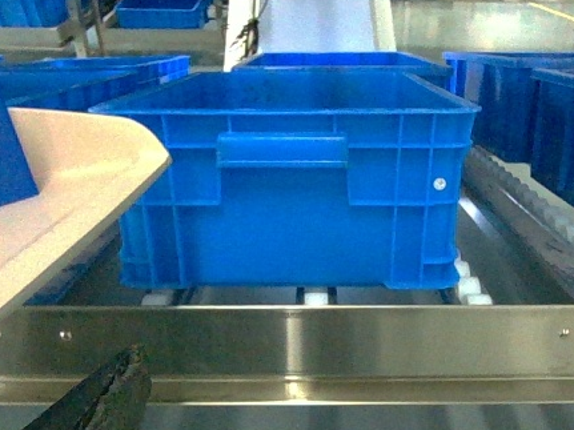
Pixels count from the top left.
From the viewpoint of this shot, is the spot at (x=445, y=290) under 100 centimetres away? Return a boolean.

true

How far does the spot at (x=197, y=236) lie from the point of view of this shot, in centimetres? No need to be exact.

Somewhere near 48 centimetres.

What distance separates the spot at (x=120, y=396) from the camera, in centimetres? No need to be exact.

Estimated at 8 centimetres.

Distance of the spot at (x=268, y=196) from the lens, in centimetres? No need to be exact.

I'd estimate 46 centimetres.

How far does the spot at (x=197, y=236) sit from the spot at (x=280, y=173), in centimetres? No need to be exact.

Approximately 10 centimetres.

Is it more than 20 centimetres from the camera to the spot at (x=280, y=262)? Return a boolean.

true

